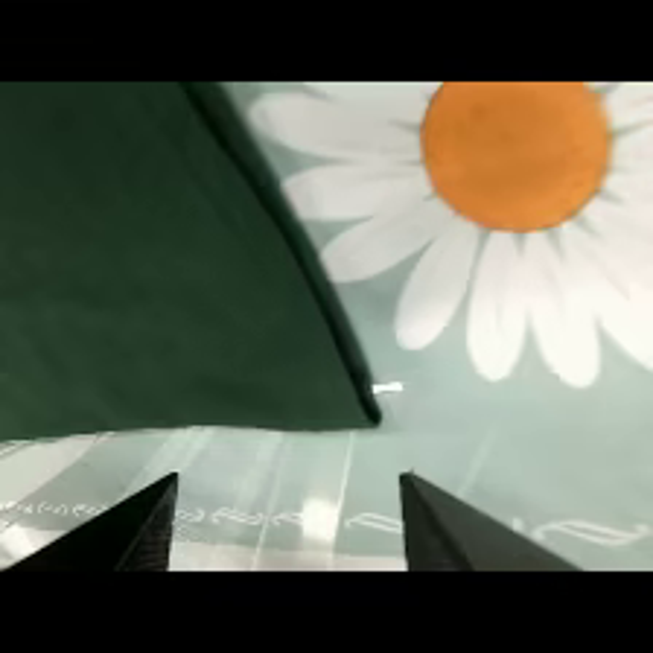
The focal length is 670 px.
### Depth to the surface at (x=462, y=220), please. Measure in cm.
15.9 centimetres

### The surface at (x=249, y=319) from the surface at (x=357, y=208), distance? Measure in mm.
60 millimetres

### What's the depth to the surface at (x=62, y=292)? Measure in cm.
24.9 centimetres

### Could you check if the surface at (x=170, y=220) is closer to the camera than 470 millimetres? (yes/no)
yes

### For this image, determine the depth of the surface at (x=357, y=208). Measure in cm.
17.0 centimetres

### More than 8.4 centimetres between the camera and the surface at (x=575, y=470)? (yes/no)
yes

